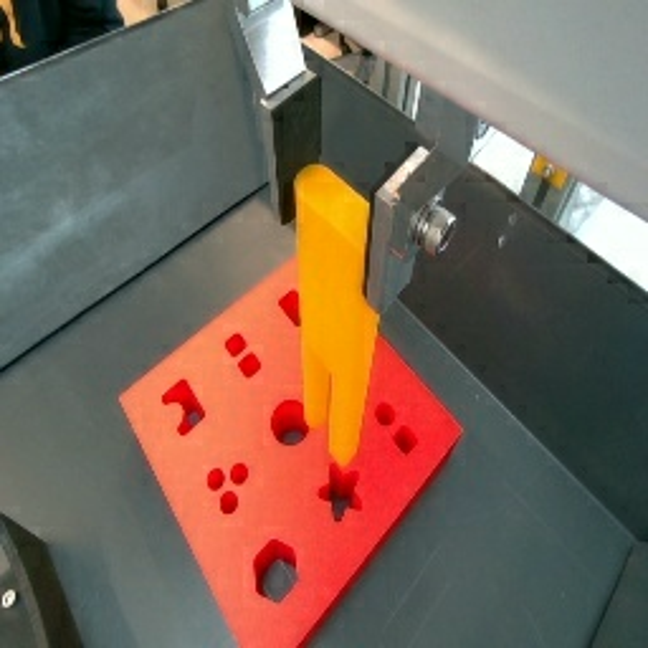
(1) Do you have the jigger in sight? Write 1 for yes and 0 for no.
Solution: 0
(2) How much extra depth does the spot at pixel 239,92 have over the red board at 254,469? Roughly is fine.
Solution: Roughly 232 millimetres.
